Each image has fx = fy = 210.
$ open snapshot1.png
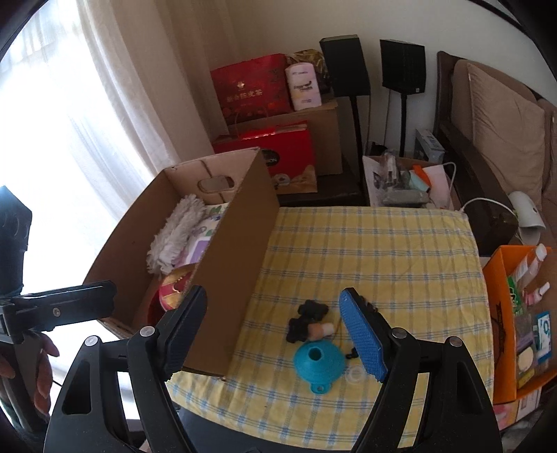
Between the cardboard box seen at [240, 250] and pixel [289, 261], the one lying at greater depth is pixel [289, 261].
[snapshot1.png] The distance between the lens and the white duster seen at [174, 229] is 408 mm.
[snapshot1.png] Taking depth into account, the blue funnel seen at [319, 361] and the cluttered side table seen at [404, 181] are 628 mm apart.
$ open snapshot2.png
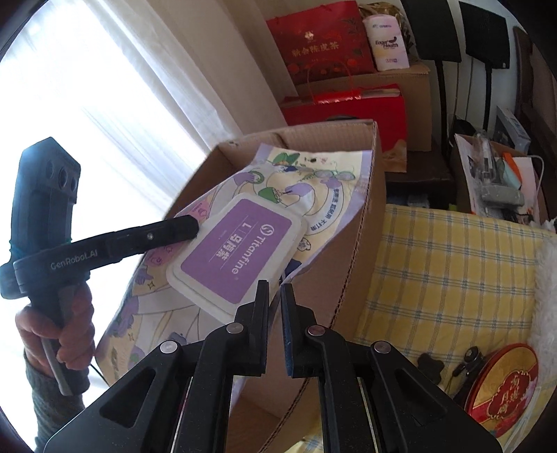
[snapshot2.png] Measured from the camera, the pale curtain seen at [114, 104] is 227 mm away.
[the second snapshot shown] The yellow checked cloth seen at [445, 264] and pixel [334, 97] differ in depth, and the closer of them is the yellow checked cloth seen at [445, 264].
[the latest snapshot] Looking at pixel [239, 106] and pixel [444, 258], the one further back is pixel [239, 106].
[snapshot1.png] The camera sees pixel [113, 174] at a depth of 375 mm.
